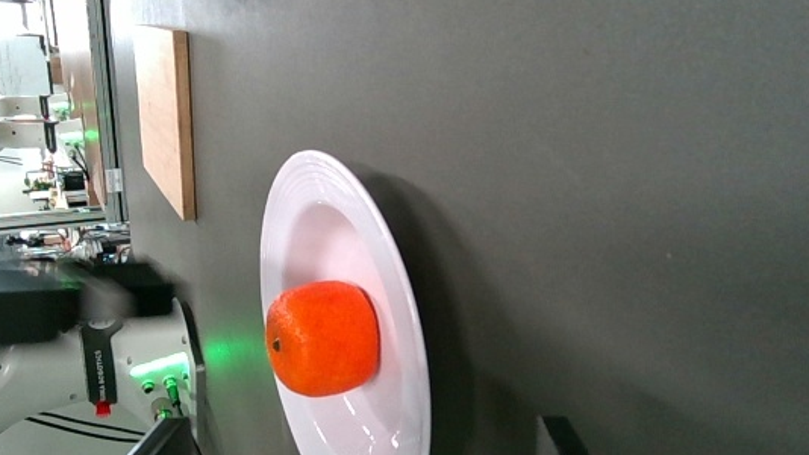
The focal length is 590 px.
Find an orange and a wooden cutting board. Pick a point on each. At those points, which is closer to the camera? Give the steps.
Orange: at (321, 325), depth ≈ 32.3 cm
Wooden cutting board: at (164, 99), depth ≈ 78.2 cm
Depths: 32.3 < 78.2
Answer: orange
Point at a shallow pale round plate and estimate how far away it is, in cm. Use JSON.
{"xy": [362, 439], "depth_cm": 34.7}
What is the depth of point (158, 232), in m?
1.032
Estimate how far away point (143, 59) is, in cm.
89.6
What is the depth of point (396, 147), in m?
0.314
